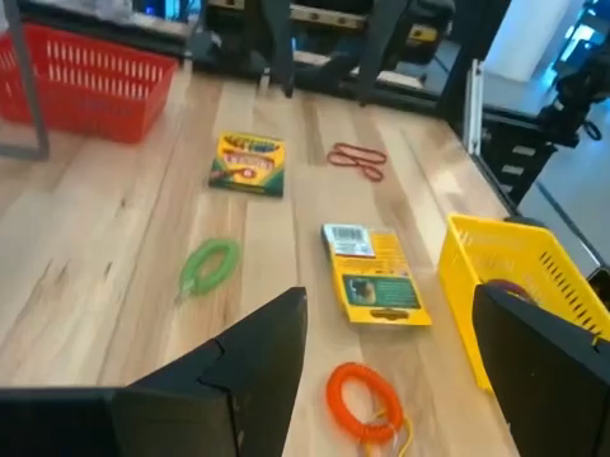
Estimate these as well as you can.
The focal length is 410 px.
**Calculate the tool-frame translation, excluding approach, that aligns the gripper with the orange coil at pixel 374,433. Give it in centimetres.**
0.1 cm left, then 14.4 cm down

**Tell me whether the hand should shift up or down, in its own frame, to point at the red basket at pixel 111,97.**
up

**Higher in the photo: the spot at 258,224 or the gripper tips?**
the spot at 258,224

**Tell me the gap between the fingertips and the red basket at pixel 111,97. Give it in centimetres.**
38.2 cm

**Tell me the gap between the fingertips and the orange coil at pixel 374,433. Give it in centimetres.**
17.3 cm

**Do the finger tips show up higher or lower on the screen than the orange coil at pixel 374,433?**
higher

